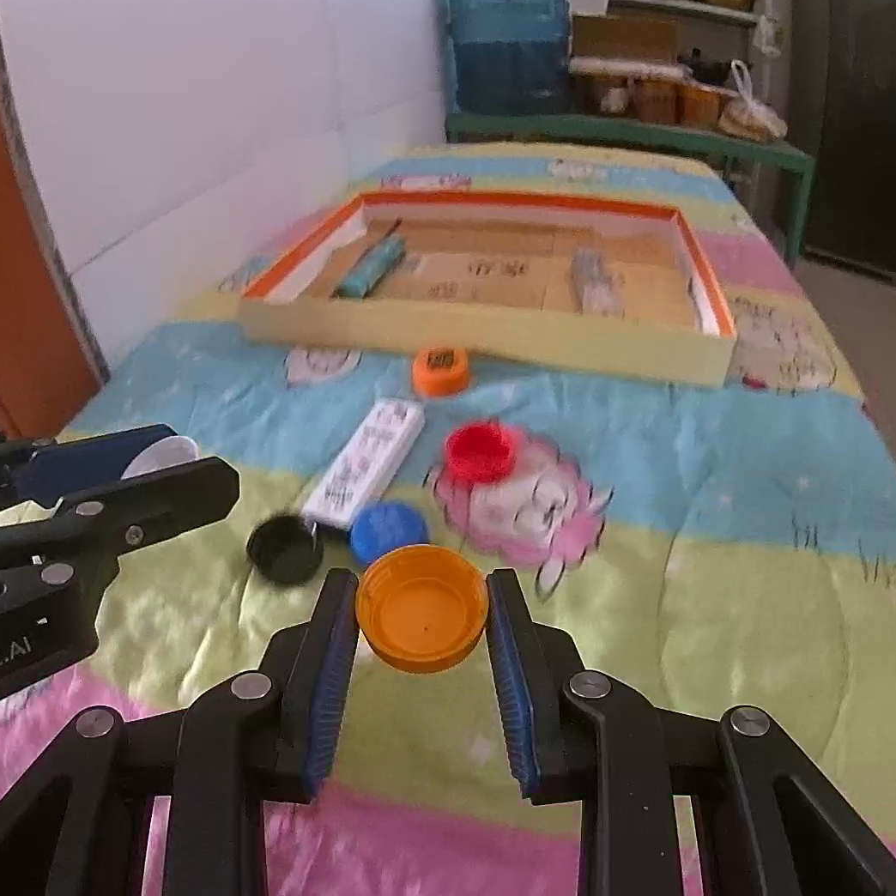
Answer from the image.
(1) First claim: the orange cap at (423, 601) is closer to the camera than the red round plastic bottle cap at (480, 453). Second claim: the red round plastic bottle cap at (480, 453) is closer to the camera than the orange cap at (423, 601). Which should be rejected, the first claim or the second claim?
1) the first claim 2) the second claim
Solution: 2) the second claim
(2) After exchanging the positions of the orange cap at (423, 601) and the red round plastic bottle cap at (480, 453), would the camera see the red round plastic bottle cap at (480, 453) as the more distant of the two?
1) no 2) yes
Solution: 1) no
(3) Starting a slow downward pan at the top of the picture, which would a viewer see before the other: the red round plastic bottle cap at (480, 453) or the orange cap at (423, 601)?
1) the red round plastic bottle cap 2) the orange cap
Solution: 1) the red round plastic bottle cap
